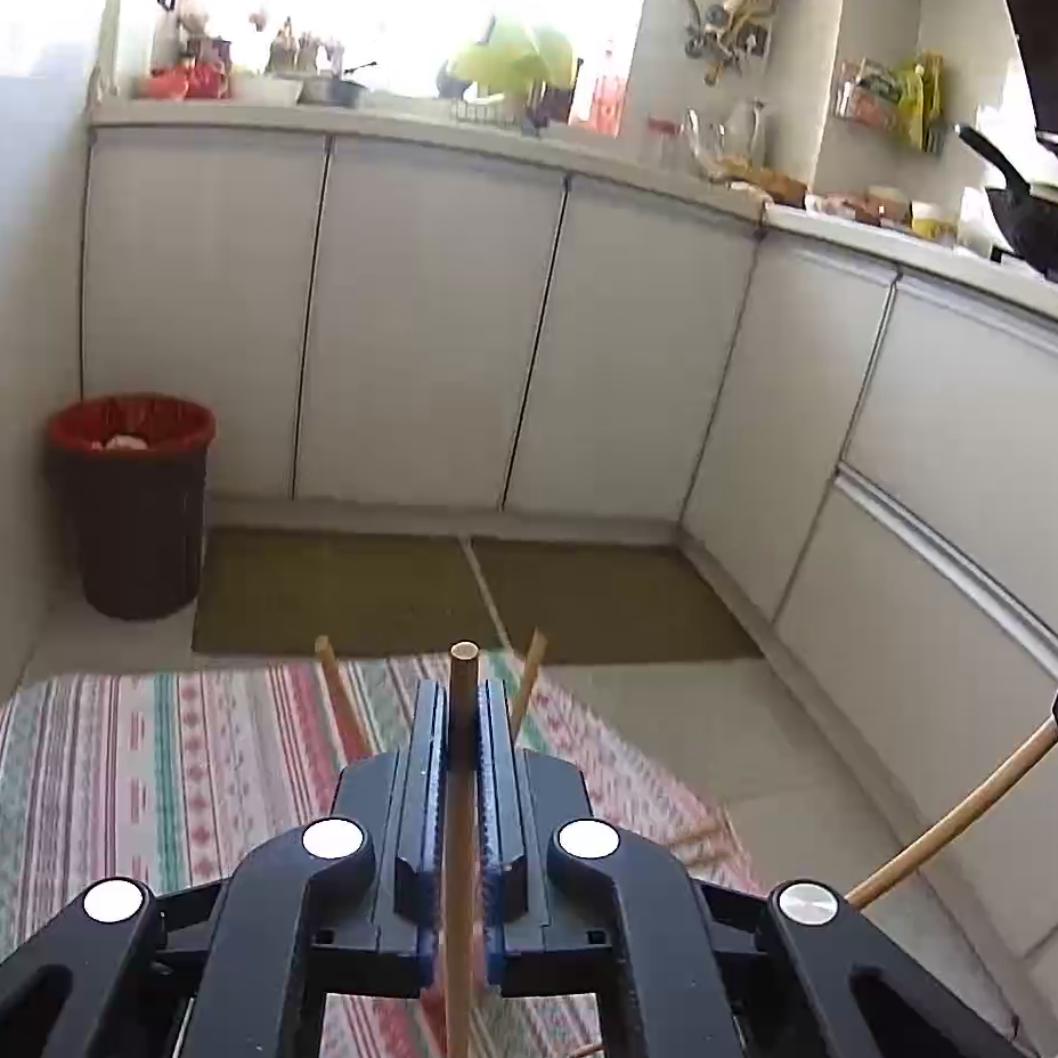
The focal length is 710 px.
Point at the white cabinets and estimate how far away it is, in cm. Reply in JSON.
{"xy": [420, 320], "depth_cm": 115.1}
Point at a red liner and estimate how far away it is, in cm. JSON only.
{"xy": [130, 417], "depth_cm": 105.3}
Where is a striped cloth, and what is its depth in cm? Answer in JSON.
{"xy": [193, 790], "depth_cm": 47.1}
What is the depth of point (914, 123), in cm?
117.4
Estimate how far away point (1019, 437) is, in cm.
65.5
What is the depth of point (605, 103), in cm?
150.8
